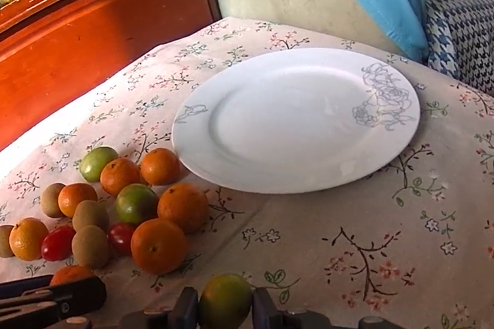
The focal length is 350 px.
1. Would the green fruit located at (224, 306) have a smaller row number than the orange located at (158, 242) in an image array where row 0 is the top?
no
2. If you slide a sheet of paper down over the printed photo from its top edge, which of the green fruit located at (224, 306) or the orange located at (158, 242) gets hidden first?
the orange
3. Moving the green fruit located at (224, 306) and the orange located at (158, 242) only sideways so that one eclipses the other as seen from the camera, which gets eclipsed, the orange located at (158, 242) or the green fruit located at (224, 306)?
the orange
